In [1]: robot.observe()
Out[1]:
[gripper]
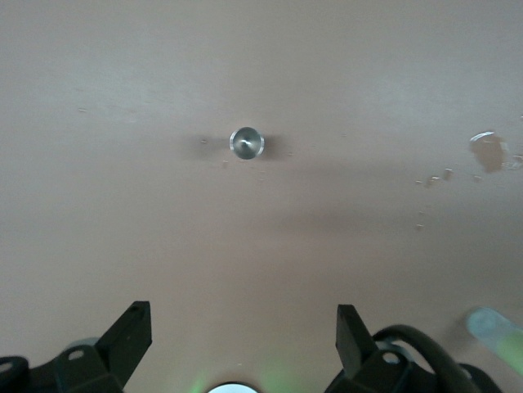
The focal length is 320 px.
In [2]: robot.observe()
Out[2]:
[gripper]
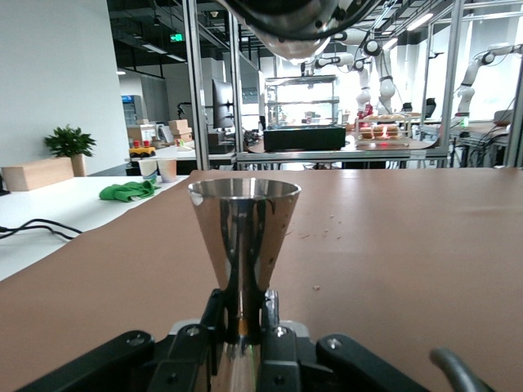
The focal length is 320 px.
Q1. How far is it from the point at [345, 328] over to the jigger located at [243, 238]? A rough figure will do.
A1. 27 cm

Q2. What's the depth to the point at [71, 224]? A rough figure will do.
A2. 76 cm

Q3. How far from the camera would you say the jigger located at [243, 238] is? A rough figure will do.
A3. 12 cm

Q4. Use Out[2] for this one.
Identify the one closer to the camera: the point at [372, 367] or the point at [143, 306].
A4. the point at [372, 367]

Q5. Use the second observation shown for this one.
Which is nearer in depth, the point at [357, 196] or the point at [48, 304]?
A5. the point at [48, 304]

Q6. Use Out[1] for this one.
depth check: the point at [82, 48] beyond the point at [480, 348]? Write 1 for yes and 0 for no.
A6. 0

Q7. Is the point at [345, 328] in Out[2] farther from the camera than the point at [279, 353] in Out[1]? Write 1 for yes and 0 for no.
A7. 0

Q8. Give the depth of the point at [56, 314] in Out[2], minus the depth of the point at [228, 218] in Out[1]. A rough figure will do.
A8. -22 cm

